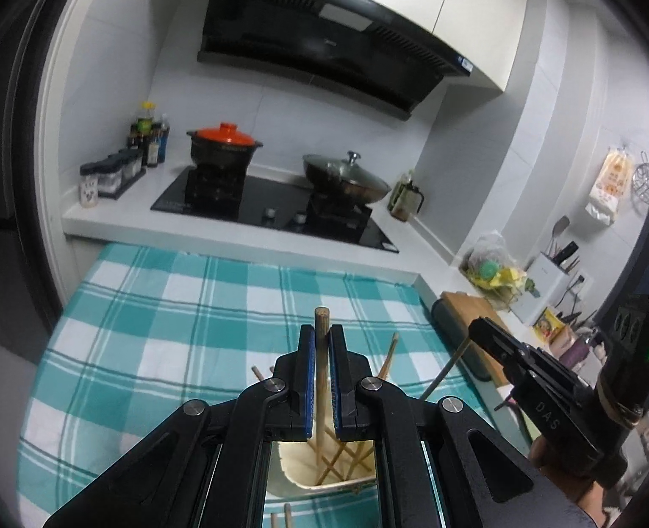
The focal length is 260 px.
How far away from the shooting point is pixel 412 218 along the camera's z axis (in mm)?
1156

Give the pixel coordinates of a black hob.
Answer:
(275, 206)

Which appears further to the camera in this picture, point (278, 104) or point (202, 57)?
point (278, 104)

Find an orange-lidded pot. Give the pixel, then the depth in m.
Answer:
(224, 145), 0.643 m

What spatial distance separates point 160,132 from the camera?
74.9 centimetres

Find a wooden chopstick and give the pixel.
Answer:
(321, 367)

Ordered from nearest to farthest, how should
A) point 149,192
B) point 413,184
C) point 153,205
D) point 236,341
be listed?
point 236,341
point 153,205
point 149,192
point 413,184

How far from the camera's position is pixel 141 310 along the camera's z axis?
0.387 meters

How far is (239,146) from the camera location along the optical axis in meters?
0.670

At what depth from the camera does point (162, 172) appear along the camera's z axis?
2.523 feet

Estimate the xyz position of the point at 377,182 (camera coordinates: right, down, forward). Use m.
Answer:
(0.179, -0.274, 0.837)

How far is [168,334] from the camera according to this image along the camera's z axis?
1.234ft

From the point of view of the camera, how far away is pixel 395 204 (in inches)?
46.89

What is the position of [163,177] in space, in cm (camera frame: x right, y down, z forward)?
(-54.6, -29.5, 73.4)

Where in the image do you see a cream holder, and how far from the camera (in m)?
(304, 473), 0.267 m

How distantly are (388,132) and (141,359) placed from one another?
1201mm

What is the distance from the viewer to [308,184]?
1088mm

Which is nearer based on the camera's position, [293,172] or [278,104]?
[278,104]

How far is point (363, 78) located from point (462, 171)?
0.525 metres

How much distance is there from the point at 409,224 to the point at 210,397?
3.583 feet

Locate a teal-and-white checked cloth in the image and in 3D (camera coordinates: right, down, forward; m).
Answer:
[173,346], at (-0.246, 0.135, 0.362)

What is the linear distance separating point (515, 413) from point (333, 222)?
0.754 metres

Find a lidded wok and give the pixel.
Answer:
(347, 177)
